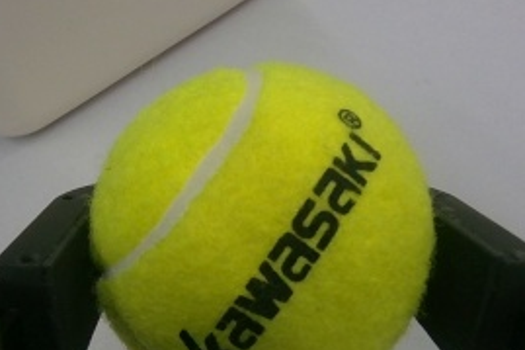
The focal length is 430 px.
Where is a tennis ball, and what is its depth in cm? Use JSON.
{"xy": [262, 218], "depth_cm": 6.7}
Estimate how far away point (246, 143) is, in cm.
6.8
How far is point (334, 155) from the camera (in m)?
0.07
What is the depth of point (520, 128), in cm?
22.7
